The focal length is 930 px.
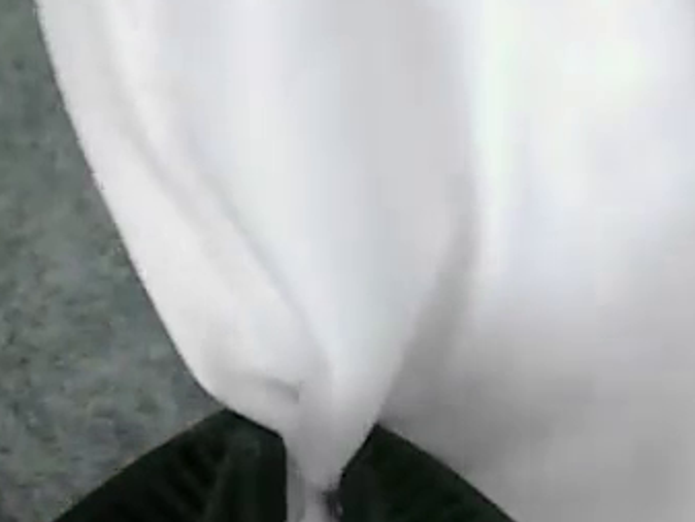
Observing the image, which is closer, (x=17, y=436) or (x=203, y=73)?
(x=203, y=73)

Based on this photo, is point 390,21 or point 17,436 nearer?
point 390,21

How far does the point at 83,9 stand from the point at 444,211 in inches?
1.61

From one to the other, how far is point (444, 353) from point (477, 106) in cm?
3.0

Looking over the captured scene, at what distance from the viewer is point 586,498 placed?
0.114 meters

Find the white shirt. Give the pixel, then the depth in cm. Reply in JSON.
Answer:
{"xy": [539, 190], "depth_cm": 9.6}

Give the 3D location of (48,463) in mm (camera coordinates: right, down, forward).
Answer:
(-40, 27, 123)

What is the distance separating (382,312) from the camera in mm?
103

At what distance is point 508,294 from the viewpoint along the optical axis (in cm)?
10.1

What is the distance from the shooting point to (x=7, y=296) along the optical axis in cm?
10.9

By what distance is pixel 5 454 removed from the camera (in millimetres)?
123

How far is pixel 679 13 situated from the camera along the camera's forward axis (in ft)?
0.289

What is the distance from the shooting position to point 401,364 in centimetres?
10.7

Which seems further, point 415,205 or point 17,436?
point 17,436

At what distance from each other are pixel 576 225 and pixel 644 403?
2.6cm

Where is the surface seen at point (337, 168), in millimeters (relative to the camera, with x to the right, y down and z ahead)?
(-1, -10, 96)

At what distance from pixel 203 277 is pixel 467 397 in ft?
0.111

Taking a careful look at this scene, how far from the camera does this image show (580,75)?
0.303 ft
